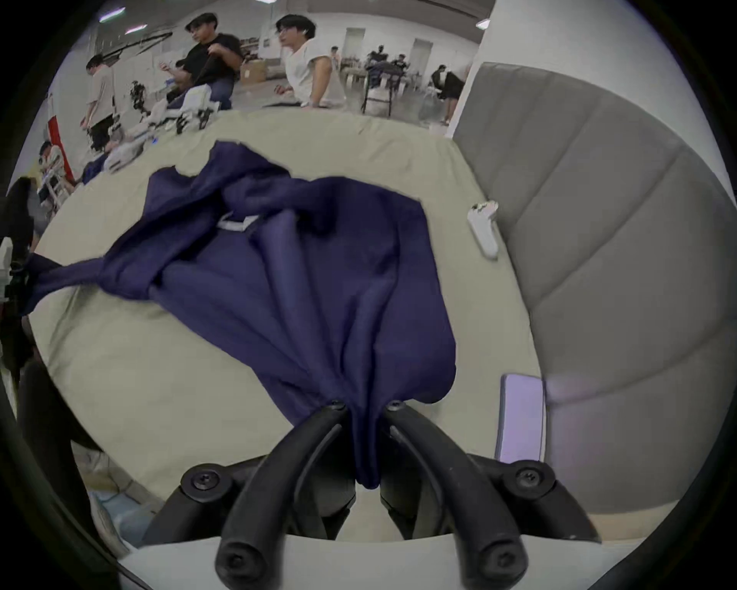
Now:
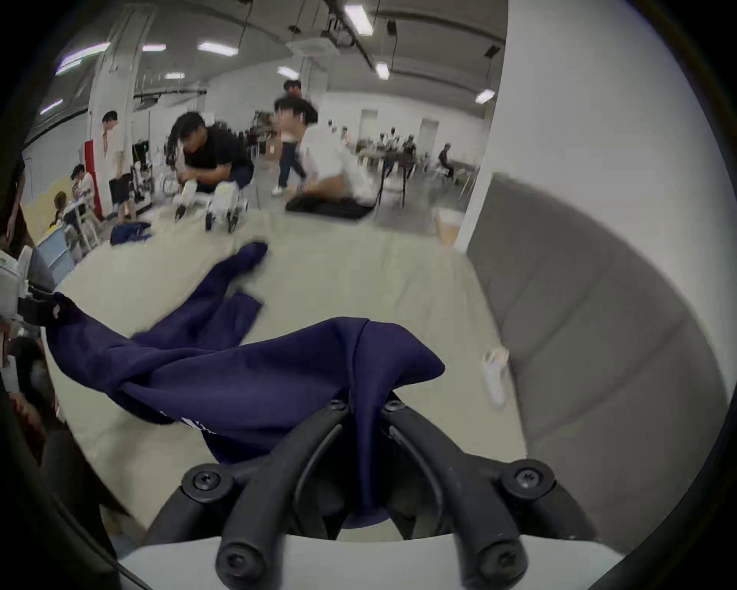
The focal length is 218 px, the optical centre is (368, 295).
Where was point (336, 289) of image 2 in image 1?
[308, 148]
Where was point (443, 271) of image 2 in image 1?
[425, 146]
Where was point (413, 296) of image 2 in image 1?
[391, 156]
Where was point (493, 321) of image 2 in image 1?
[479, 189]
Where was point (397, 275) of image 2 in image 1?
[375, 142]
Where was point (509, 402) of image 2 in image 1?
[501, 258]
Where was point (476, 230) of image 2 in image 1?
[462, 116]
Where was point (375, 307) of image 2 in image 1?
[350, 160]
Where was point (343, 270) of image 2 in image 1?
[317, 137]
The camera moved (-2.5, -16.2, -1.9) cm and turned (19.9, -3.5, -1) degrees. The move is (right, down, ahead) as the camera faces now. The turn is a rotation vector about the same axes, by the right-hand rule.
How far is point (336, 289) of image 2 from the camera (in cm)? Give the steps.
Same point in image 1: (308, 148)
Lens distortion: too large to triangulate
Estimated depth ≈ 54.0 cm
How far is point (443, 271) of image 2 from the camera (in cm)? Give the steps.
Same point in image 1: (425, 146)
Lens distortion: too large to triangulate
Estimated depth ≈ 68.4 cm
